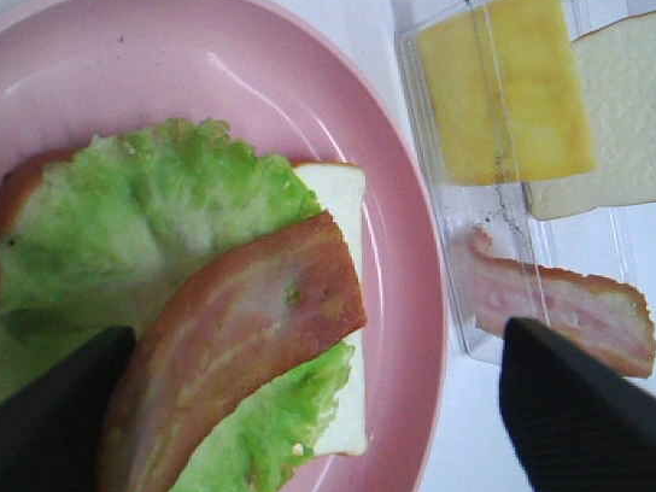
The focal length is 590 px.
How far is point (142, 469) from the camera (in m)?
0.102
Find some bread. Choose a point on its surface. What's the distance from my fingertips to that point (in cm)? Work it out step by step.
Where the fingertips would meet: pixel (316, 364), depth: about 12.1 cm
Bread: pixel (642, 64), depth: about 32.5 cm
Forward = object depth - fingertip depth = 32.5 - 12.1 = 20.4 cm
Right of the fingertips: about 17.6 cm
Down from the fingertips: about -10.9 cm
Distance = sqrt(forward^2 + right^2 + down^2) = sqrt(20.4^2 + 17.6^2 + (-10.9)^2) = 29.1 cm
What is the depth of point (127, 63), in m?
0.181
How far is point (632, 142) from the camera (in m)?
0.336
